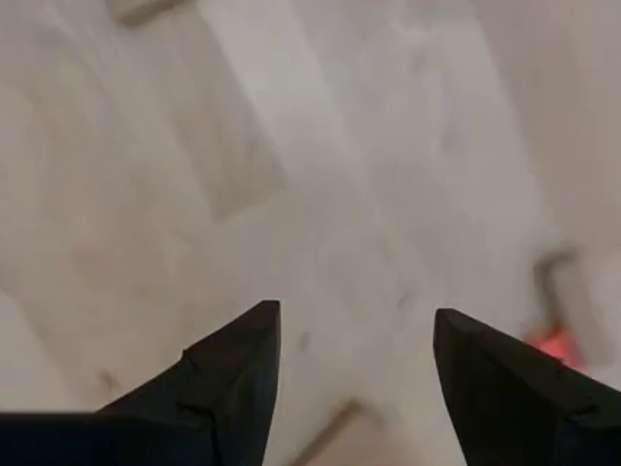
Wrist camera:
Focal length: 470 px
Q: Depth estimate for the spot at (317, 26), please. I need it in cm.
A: About 27.0cm from the camera.
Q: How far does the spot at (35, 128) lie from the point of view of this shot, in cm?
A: Close to 27.5cm.
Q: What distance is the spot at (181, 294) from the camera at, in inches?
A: It's roughly 11.6in from the lens.
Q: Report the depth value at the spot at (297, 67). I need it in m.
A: Estimated at 0.273m.
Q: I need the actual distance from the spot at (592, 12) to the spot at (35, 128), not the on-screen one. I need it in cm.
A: Best guess: 33.3cm.
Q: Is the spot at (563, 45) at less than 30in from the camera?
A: Yes
